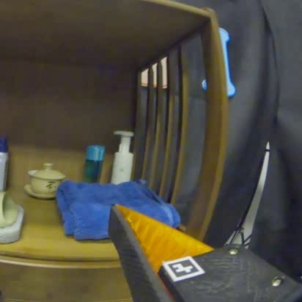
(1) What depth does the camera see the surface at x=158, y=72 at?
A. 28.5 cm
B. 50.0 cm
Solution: B
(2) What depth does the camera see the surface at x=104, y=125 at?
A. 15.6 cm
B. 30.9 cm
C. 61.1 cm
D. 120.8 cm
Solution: C
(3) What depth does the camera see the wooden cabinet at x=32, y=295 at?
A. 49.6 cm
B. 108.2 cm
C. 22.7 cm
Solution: C
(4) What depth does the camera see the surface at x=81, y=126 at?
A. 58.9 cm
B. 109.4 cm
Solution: A
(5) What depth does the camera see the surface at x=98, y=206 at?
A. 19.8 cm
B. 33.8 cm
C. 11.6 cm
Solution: B
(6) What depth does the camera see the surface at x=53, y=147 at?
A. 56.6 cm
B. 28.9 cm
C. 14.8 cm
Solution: A
